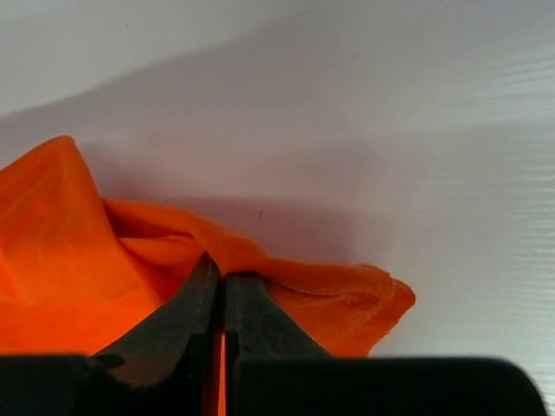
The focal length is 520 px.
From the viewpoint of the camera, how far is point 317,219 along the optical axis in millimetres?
258

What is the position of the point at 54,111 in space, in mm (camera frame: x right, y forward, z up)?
(-135, 308, 59)

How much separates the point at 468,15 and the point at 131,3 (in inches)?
6.78

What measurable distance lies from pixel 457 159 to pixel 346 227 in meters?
0.059

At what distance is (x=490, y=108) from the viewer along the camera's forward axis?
22.2cm

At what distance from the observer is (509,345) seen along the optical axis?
0.235 m

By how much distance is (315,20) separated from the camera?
9.54 inches

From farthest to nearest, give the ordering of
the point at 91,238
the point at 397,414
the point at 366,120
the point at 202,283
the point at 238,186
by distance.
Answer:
the point at 238,186 → the point at 366,120 → the point at 91,238 → the point at 202,283 → the point at 397,414

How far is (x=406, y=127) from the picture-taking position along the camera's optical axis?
0.236 meters

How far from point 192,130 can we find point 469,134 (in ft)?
0.449

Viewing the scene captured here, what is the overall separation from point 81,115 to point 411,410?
0.304 m

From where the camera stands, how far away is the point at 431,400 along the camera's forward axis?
0.107 ft

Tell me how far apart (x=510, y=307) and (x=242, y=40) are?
17.5 cm

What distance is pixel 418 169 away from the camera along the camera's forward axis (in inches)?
9.31

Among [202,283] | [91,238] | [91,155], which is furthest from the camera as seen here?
[91,155]

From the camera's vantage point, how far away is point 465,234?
0.767 feet

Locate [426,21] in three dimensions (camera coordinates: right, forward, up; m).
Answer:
(0.064, 0.225, 0.080)

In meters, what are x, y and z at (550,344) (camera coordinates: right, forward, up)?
(0.115, 0.228, -0.057)

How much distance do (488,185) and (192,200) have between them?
147mm

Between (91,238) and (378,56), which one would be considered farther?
(378,56)

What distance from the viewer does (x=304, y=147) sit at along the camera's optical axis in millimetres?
254

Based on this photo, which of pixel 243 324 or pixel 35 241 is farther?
pixel 35 241

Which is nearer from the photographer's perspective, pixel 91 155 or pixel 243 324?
pixel 243 324
